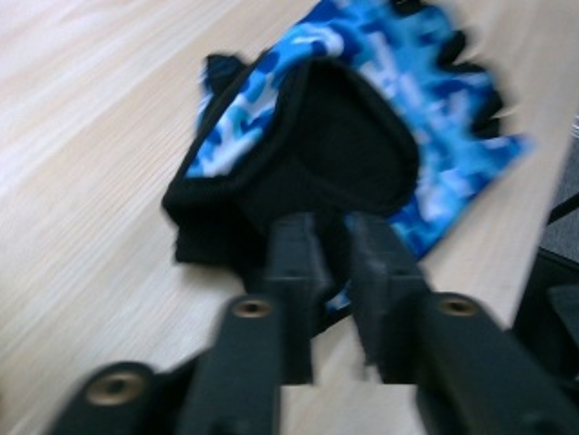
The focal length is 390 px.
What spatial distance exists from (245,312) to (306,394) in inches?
2.77

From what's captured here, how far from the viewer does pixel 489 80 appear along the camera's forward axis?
0.456ft

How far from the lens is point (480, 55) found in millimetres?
204

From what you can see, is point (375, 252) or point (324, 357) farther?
point (324, 357)

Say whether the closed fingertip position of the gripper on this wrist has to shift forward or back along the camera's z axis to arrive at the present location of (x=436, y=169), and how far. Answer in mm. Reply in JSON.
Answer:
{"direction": "forward", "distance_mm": 21}

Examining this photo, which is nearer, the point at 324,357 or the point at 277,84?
the point at 277,84

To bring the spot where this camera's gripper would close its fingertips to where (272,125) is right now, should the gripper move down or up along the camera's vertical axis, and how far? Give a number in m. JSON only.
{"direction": "up", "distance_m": 0.029}

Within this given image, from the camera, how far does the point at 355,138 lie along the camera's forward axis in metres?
0.11

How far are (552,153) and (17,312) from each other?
8.75 inches

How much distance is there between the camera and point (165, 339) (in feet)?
0.43

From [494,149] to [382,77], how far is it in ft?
0.18

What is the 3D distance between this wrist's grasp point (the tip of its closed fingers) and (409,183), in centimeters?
2.9

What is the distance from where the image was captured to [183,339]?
0.431 ft

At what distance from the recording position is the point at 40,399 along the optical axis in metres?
0.12

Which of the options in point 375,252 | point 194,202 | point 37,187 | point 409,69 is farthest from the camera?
point 37,187

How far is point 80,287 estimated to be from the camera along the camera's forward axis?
0.14 m

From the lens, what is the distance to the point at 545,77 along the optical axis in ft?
0.64

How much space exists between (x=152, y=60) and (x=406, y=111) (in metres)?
0.14

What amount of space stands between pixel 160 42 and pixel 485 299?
198 mm

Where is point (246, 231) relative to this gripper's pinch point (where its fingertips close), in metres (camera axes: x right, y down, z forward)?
(-0.024, -0.004, -0.008)

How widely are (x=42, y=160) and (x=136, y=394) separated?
0.491 feet

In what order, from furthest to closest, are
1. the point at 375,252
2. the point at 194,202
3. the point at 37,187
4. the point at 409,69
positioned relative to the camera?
the point at 37,187
the point at 409,69
the point at 194,202
the point at 375,252

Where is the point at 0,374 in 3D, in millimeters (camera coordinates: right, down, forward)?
(-91, 49, 125)

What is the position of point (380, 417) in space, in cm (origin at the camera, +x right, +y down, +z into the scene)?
(2.8, 6.2, 12.0)

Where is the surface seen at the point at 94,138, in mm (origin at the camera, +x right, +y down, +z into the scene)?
(-86, -35, 175)

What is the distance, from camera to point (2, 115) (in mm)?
181
